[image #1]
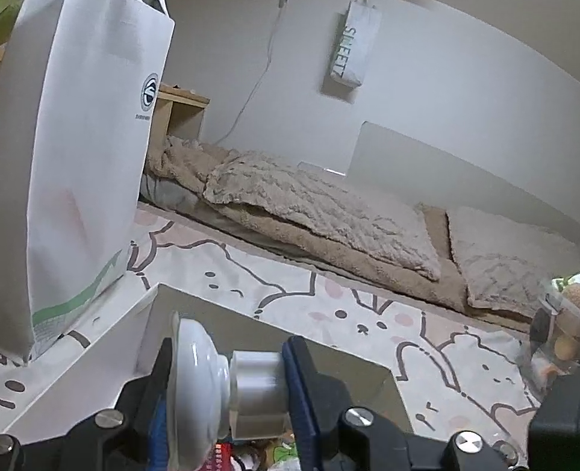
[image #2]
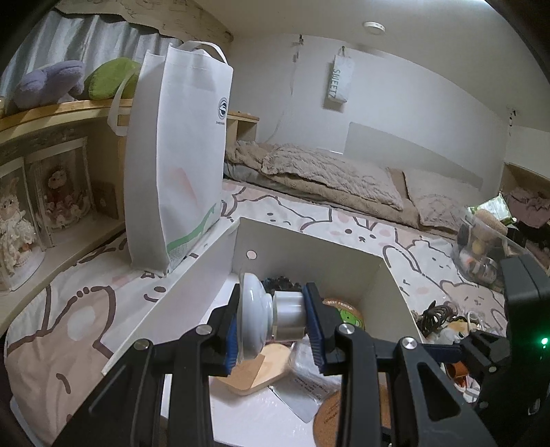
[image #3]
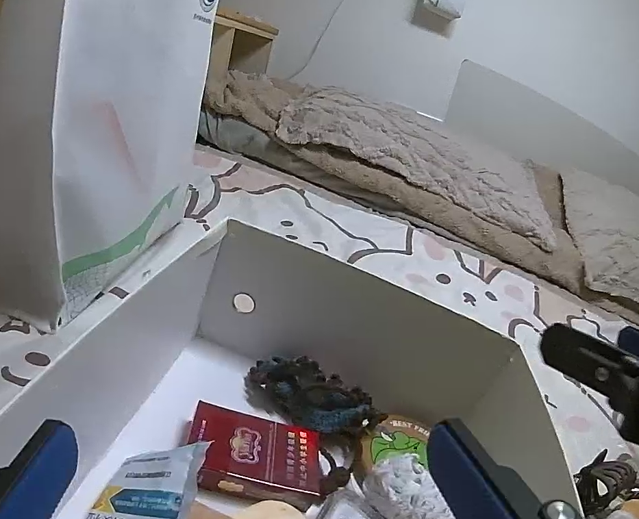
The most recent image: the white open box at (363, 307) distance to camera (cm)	32.7
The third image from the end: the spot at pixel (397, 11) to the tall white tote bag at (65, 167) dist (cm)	131.4
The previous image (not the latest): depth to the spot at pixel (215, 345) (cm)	7.2
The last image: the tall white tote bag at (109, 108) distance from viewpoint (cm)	26.5
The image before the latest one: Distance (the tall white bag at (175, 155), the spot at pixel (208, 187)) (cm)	11.6
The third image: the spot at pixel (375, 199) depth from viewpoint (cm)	86.2
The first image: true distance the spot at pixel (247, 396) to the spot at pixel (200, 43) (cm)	140.3
